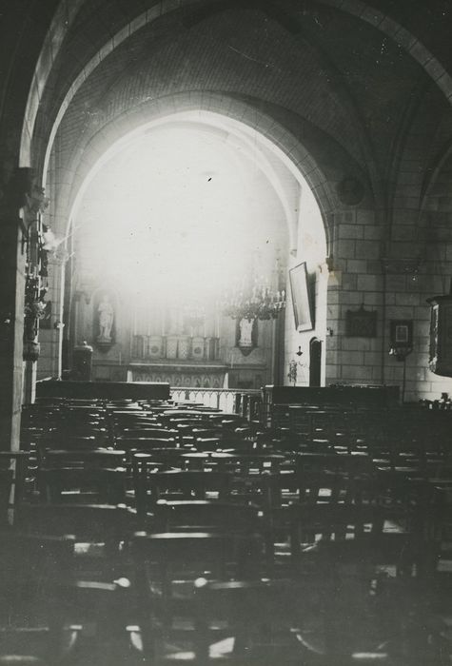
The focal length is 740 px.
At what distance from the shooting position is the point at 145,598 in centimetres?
307

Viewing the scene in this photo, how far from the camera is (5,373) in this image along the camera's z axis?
307 inches

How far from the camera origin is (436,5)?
14.3 meters

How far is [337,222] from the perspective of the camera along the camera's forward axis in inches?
800

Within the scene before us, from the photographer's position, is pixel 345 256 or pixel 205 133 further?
pixel 205 133

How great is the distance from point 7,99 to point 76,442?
4079 mm

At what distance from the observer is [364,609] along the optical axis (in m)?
3.33

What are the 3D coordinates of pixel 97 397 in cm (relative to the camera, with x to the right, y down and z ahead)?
(-293, 147, 1694)

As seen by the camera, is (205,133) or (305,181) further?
(205,133)

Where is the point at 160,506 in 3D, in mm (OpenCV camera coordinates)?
(-319, 843, 3604)

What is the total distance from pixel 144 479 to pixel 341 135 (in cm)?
1718

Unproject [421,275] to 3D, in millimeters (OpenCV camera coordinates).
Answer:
(5308, -1567, 20203)

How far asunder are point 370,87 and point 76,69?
8.13 m

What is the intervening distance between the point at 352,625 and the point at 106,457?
98.3 inches

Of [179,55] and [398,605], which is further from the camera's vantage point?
[179,55]

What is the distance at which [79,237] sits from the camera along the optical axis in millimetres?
25797

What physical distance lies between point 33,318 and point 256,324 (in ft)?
50.0

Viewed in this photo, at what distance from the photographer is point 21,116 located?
8141 millimetres

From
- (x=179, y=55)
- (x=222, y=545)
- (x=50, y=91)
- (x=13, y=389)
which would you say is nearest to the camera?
(x=222, y=545)

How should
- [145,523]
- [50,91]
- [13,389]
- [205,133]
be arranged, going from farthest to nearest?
1. [205,133]
2. [50,91]
3. [13,389]
4. [145,523]

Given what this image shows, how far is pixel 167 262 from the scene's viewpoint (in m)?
26.5

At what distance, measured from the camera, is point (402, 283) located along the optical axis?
66.1 feet

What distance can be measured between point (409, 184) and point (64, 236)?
9109 millimetres
